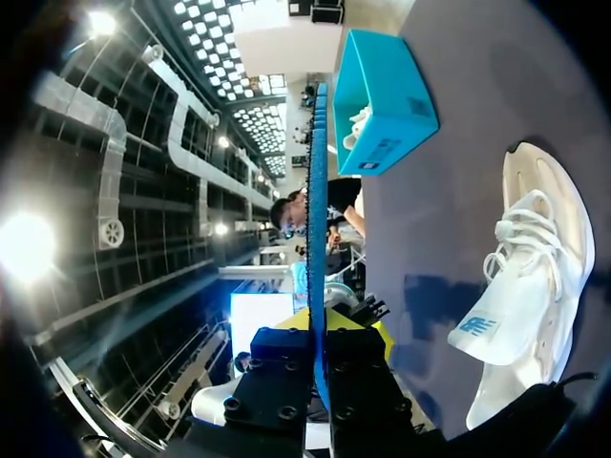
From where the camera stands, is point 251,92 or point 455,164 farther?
point 251,92

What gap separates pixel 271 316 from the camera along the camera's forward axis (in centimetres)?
179.0

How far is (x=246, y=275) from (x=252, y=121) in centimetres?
624.0

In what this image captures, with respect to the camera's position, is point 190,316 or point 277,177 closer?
point 190,316

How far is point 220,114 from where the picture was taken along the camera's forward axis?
648.8cm

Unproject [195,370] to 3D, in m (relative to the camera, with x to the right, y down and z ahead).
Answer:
(-4.537, 5.004, 5.063)

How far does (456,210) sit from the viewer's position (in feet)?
0.939

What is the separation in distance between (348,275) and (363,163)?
105.52 inches

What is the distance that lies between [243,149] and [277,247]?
182.57 inches

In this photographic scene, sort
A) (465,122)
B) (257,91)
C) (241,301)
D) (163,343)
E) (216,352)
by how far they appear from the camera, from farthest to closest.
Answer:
(216,352) > (257,91) > (163,343) > (241,301) > (465,122)

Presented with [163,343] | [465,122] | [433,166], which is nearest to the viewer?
[465,122]

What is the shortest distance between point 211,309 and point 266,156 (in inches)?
269.06

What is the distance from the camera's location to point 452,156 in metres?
0.276

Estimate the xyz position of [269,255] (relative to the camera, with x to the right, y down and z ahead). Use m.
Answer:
(-1.982, 0.835, 7.926)

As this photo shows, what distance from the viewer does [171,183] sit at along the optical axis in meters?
4.909

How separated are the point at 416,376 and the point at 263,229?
8281 millimetres

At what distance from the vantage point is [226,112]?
6.659 metres

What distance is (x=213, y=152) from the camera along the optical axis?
269.66 inches

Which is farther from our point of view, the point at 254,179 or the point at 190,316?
the point at 254,179

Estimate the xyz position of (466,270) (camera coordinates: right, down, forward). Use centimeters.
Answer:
(24.4, 6.0, 26.4)

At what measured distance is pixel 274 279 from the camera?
23.510ft

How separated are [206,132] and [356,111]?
7784mm

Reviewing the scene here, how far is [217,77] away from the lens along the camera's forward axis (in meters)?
4.829
